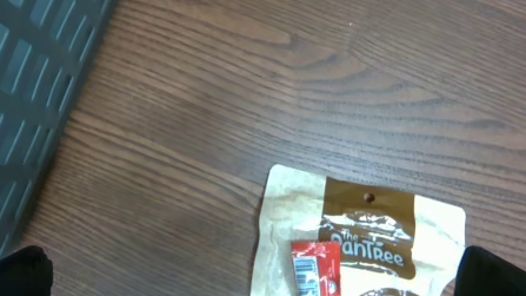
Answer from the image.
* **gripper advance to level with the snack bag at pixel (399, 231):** 14.7 cm
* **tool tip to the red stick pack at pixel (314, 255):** 17.9 cm
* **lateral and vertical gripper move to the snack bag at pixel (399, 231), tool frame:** right by 11.1 cm / down by 11.4 cm
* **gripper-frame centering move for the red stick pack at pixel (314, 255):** right by 4.6 cm / down by 11.7 cm
